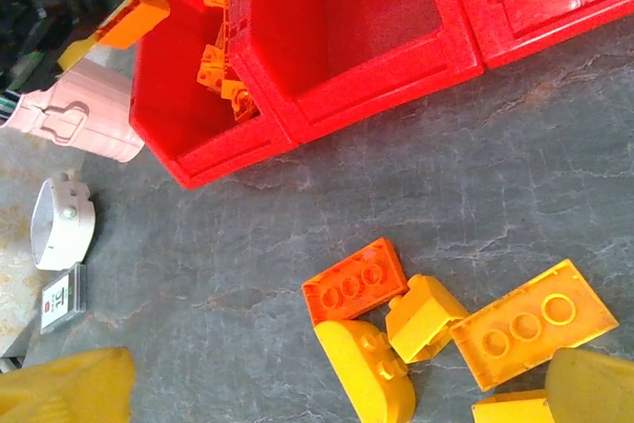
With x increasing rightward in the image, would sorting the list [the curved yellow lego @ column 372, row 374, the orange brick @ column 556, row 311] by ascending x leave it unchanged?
yes
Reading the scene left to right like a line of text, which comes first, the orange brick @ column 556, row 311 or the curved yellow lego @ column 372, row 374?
the curved yellow lego
